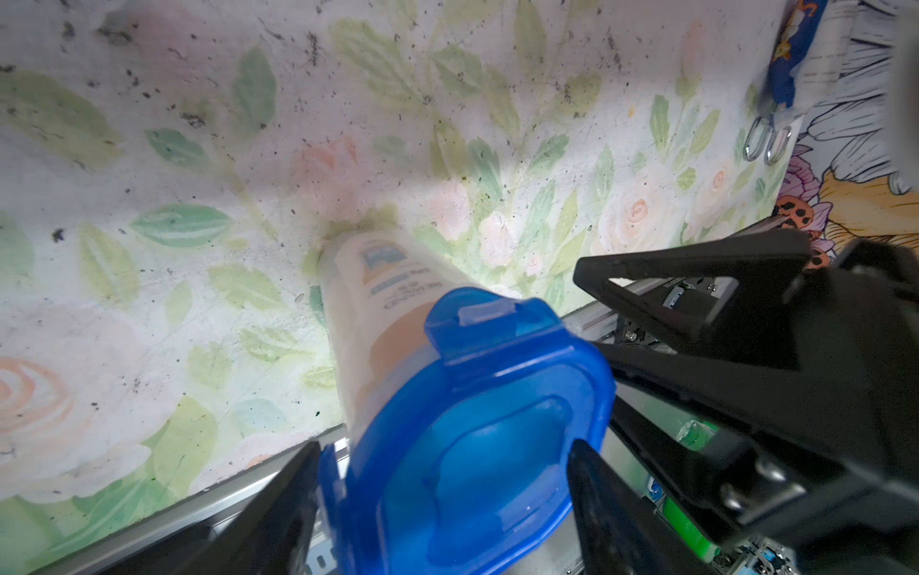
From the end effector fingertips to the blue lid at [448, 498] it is 0.9 cm.
